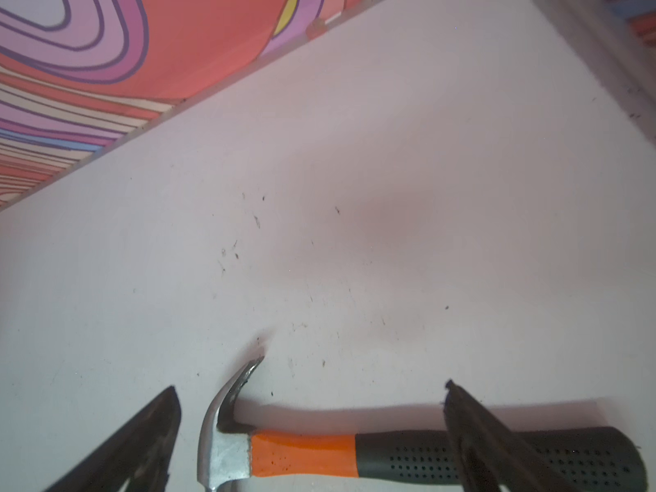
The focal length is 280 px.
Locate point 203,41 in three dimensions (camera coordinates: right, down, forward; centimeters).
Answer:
(-13.9, -21.3, 30.0)

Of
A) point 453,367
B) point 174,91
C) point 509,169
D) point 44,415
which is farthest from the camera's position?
point 174,91

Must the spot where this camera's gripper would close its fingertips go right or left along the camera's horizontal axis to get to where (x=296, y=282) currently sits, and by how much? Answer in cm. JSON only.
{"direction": "left", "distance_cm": 2.2}

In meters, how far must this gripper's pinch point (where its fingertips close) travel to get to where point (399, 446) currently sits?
0.11

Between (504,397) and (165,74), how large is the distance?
0.43m

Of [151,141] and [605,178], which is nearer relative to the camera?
[605,178]

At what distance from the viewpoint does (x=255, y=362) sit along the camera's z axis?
0.21 metres

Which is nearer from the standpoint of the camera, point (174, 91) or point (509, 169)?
point (509, 169)

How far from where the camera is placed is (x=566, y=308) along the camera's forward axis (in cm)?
17.7

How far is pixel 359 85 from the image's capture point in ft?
0.86

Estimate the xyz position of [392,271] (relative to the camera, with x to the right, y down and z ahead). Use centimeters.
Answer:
(4.7, 1.8, 20.9)

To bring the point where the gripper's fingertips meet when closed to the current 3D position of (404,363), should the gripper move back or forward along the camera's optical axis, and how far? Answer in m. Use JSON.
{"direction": "forward", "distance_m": 0.096}

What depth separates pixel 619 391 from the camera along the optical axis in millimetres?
162

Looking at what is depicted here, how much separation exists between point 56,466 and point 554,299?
41.9cm

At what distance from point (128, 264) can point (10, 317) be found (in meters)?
0.17

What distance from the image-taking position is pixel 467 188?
211 mm

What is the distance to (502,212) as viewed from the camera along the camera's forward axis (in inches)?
7.91

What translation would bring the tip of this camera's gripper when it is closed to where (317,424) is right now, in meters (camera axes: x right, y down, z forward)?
(-0.004, 0.068, 0.100)

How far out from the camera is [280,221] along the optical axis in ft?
0.80

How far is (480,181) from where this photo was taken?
211 millimetres

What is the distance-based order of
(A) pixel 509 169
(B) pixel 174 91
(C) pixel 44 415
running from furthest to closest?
1. (B) pixel 174 91
2. (C) pixel 44 415
3. (A) pixel 509 169

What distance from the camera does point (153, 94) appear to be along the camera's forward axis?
13.00 inches

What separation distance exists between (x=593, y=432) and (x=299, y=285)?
19.1 cm

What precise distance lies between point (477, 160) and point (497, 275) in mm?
83

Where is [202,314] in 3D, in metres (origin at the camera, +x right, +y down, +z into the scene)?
(-0.112, 0.057, 0.239)

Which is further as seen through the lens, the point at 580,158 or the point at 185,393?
the point at 185,393

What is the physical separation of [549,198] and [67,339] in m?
0.44
